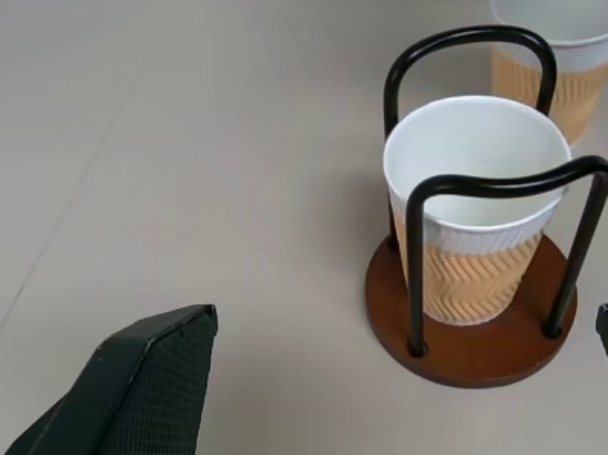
Compute the depth of the surface at (593, 198) in camera coordinates. (Unit: cm) Number only. -> 20.7
Can the camera see the holder right now? -> yes
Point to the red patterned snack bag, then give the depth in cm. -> not in this picture
